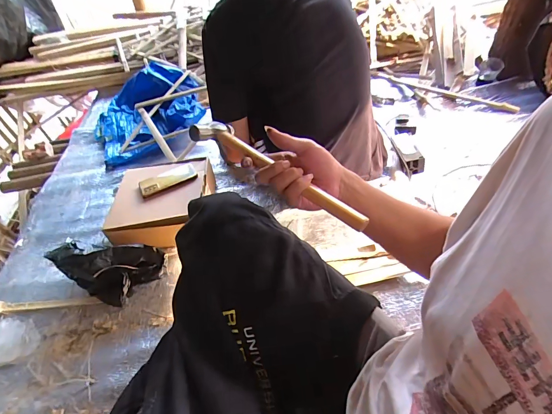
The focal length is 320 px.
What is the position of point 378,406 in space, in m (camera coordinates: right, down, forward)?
(0.108, 0.211, 0.341)

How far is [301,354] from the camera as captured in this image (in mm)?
428

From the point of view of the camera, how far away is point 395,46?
1.47 meters

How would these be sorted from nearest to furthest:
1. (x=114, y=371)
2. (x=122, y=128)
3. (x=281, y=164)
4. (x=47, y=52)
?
1. (x=281, y=164)
2. (x=114, y=371)
3. (x=122, y=128)
4. (x=47, y=52)

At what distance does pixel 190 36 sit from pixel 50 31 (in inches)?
37.39

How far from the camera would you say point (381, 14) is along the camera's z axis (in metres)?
1.48

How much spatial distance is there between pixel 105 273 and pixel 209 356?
429 millimetres

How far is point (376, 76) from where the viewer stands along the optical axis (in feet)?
4.22

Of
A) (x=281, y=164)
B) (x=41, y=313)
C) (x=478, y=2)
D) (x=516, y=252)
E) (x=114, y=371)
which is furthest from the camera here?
(x=478, y=2)

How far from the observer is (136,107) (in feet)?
4.17

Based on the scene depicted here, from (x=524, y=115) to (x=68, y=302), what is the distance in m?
1.46

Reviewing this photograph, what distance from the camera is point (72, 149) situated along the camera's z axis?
4.266ft

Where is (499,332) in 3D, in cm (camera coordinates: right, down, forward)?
(15.2, 8.6, 22.0)

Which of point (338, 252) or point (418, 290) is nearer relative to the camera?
point (418, 290)

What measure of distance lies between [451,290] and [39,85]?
6.746 feet

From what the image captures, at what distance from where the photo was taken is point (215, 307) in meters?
0.46

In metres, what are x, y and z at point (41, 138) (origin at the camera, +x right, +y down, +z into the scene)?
(-1.453, -0.426, 1.998)

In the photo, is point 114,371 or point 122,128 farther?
point 122,128

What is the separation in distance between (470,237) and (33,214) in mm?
1208

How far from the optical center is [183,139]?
1.17m

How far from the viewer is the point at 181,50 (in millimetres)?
1542

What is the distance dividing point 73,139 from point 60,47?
81.9cm

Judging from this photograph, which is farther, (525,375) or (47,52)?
(47,52)
